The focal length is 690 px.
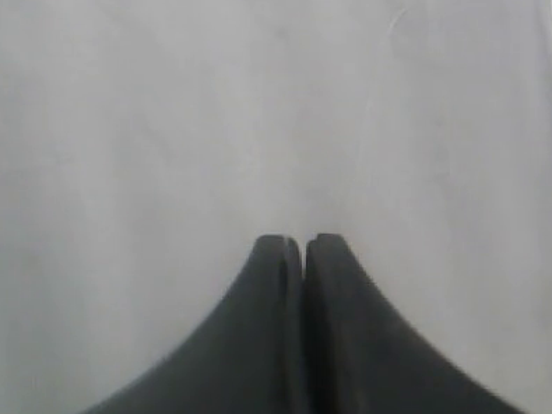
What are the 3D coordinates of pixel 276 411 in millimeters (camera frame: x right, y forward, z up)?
(0, 68, -19)

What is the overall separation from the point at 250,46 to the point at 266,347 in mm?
588

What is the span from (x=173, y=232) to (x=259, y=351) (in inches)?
21.45

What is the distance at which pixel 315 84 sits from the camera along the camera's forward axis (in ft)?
2.230

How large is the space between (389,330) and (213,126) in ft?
1.814

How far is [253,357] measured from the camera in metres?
0.079

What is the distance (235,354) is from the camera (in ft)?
0.262

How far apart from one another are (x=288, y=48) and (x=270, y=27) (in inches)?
1.09

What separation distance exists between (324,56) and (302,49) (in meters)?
0.027

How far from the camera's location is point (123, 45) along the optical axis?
0.587 metres

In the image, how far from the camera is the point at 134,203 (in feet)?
1.971

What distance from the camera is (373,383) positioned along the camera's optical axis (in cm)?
7.2

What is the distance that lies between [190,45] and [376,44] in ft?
0.721

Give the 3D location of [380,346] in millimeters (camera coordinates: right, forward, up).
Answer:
(12, 81, -16)

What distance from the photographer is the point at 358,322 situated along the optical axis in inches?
3.42

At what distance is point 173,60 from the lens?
60.8 centimetres

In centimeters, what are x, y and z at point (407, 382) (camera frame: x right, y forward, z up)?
(1.3, 7.2, -1.8)

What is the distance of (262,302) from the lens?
0.303 feet
